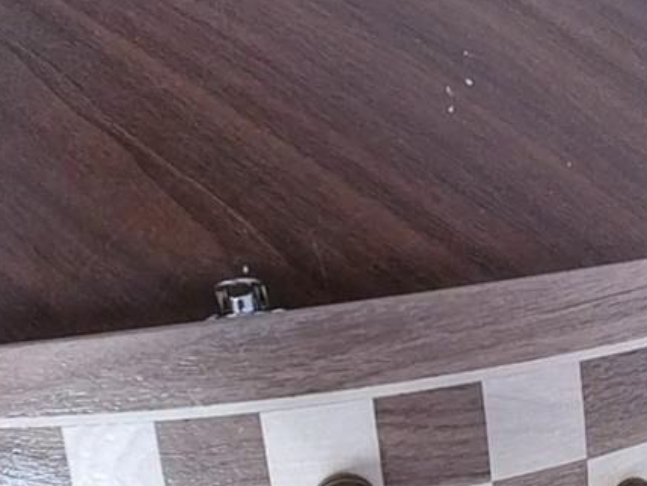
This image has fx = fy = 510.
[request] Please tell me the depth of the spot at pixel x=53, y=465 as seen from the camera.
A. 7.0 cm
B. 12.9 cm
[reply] B. 12.9 cm
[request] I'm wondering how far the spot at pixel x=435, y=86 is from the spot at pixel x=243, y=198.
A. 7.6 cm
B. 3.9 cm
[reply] A. 7.6 cm
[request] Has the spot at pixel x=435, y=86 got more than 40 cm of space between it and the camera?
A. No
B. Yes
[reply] A. No
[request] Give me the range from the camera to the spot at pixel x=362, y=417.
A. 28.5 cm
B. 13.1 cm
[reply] B. 13.1 cm
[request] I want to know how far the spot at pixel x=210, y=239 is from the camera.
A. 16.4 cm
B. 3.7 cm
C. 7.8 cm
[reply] A. 16.4 cm
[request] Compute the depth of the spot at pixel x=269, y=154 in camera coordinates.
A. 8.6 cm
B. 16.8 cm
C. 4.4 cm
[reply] B. 16.8 cm
